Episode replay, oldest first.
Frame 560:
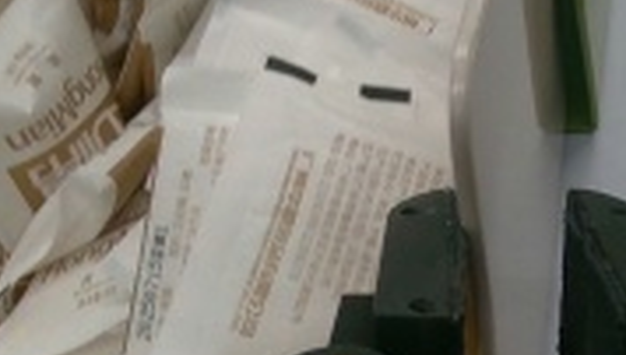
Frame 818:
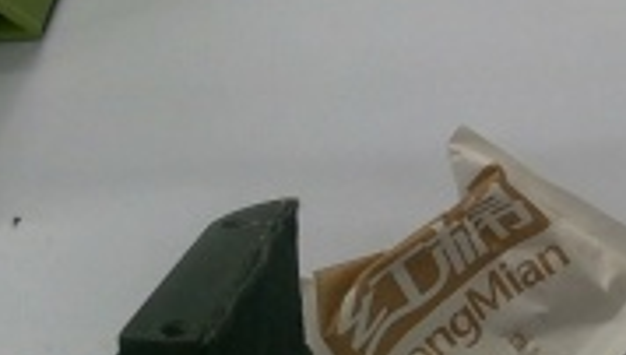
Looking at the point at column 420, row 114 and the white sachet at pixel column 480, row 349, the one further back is the point at column 420, row 114.
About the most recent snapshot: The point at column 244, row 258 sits 8.4 cm from the camera.
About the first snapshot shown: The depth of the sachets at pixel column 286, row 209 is 14.5 cm.
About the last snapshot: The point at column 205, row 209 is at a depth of 16.4 cm.
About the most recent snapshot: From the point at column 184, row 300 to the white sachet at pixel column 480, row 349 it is 6.2 cm.
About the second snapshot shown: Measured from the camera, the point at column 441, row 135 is 16.0 cm away.
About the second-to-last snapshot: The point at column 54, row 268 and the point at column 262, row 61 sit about 6.6 cm from each other.
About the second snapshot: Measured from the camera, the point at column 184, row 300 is 7.6 cm away.
